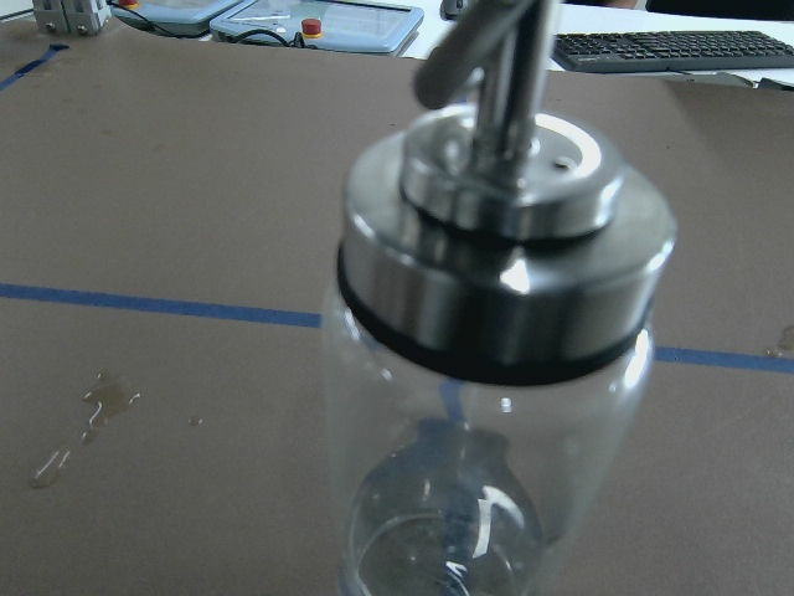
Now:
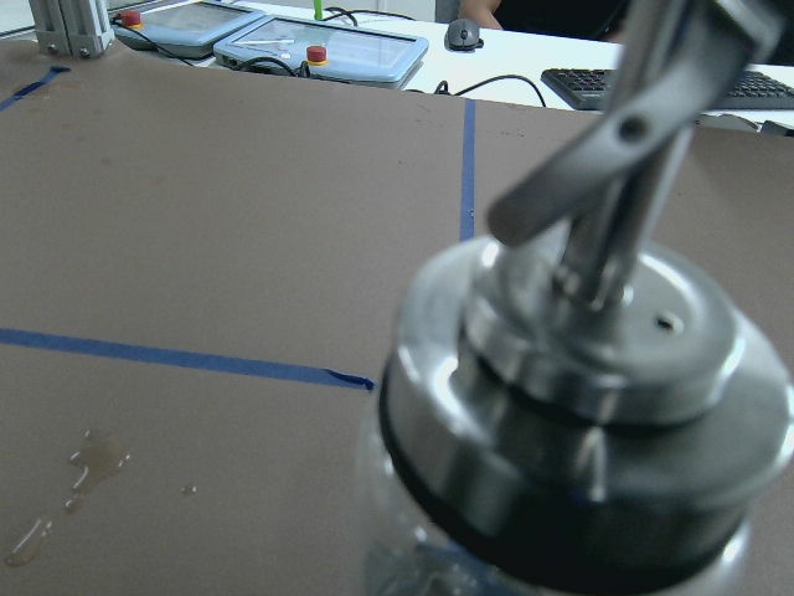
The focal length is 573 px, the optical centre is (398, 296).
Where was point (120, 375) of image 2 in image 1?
[128, 324]
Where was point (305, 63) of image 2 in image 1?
[300, 35]
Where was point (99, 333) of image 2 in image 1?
[107, 287]
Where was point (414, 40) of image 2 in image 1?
[410, 10]
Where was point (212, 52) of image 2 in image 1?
[209, 29]
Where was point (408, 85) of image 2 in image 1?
[404, 54]
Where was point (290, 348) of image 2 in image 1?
[288, 296]
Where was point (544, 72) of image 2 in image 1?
hidden
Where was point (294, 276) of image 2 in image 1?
[291, 232]
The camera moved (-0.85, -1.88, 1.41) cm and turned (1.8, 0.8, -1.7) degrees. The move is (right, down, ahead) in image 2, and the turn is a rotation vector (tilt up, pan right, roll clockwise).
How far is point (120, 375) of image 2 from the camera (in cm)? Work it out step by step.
Same point in image 1: (128, 324)
Lens distortion: small
Without the rotation = (128, 324) rotated by (-1.8, -0.8, 1.7) degrees = (117, 334)
Parallax in y = 334 - 375 = -41 px
Pixels from centre = 334 - 296 = 38 px
Depth = (focal length * move down - pixels from centre * move ahead) / parallax = (573 * (-1.88) - 38 * 1.41) / (-41) = (-1077.24 - 53.58) / (-41) = -1130.82 / (-41) = 27.6 cm
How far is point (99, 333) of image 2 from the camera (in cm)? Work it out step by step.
Same point in image 1: (107, 287)
Lens distortion: small
Without the rotation = (107, 287) rotated by (-1.8, -0.8, 1.7) degrees = (97, 296)
Parallax in y = 296 - 333 = -37 px
Pixels from centre = 296 - 296 = 0 px
Depth = (focal length * move down - pixels from centre * move ahead) / parallax = (573 * (-1.88) - 0 * 1.41) / (-37) = (-1077.24 - 0) / (-37) = -1077.24 / (-37) = 29.1 cm
